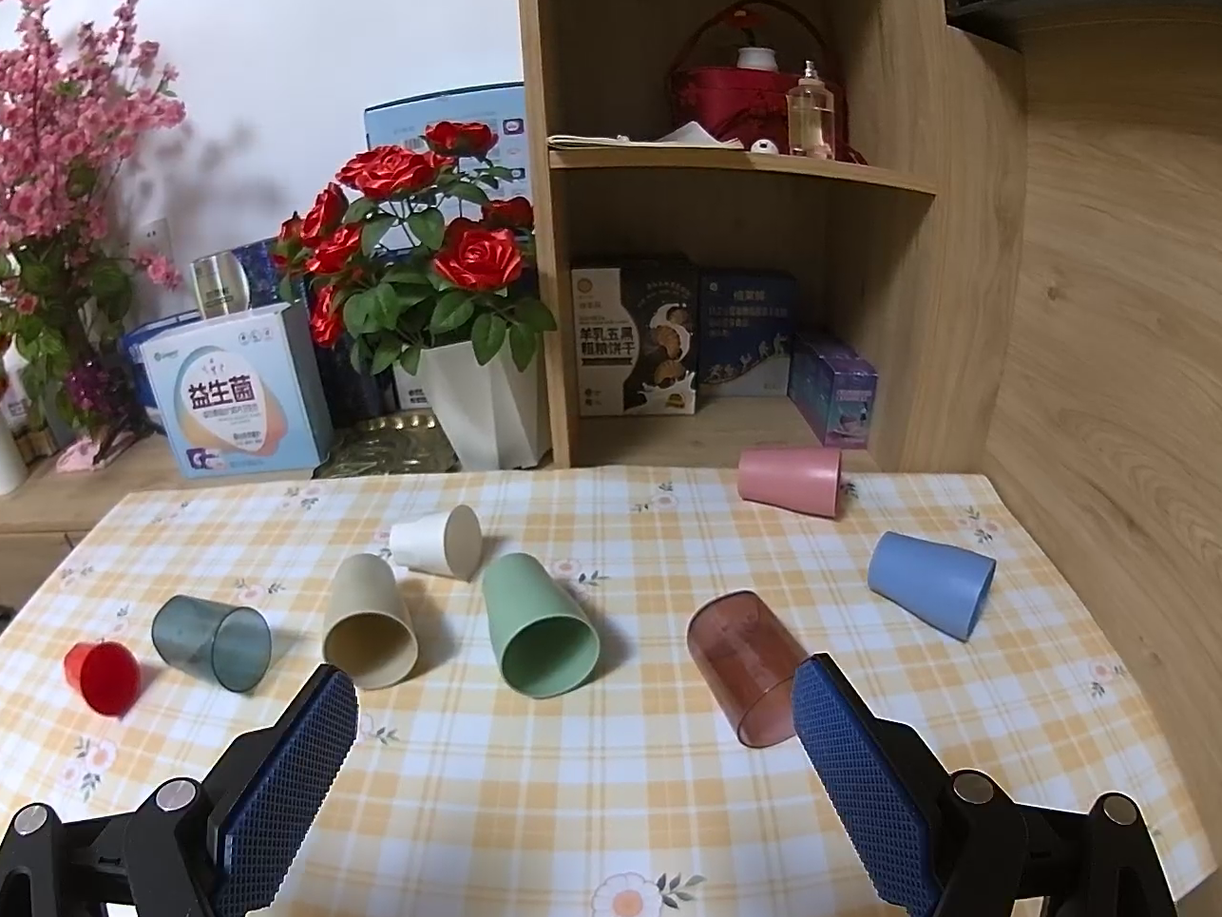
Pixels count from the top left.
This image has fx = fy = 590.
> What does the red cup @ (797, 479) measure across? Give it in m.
0.063 m
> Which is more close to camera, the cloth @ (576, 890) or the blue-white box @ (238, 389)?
The cloth
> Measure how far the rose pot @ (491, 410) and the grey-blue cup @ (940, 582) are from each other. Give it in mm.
493 mm
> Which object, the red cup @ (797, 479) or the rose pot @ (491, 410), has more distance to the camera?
The rose pot
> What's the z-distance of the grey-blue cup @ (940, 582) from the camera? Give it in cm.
40.7 cm
